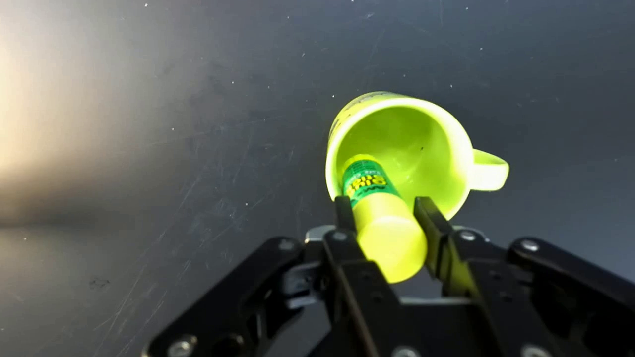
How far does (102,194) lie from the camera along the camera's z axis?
12.76 inches

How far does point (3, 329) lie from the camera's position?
0.37 metres

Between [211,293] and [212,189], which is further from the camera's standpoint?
[212,189]

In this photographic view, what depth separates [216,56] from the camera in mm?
290

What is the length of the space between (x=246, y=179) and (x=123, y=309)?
187 mm

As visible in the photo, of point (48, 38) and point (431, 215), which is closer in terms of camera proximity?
point (431, 215)

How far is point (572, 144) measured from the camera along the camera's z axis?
1.005ft

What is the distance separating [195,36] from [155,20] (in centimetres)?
3.3

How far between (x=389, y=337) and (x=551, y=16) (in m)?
0.30

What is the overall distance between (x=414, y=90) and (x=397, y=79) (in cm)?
1.7

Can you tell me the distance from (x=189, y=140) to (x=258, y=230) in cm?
10.0

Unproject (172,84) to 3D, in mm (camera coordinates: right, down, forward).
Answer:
(-120, -78, 296)

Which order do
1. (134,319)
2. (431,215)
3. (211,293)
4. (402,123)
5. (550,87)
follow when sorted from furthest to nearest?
(134,319) > (550,87) > (402,123) > (431,215) > (211,293)

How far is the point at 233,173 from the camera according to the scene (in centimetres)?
31.6

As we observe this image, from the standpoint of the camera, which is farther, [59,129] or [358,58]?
[59,129]

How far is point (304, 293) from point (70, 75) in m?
0.29

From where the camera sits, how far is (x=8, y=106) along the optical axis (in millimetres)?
304

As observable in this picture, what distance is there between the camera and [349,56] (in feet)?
0.94

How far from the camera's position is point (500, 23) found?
280mm

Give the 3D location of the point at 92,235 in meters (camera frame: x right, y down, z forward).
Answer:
(-0.210, 0.051, 0.336)

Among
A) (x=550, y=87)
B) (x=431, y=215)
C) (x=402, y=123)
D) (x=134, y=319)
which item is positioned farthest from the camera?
(x=134, y=319)

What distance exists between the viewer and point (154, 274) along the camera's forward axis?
34.7 cm

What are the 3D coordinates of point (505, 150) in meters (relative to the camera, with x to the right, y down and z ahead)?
(0.157, -0.025, 0.308)
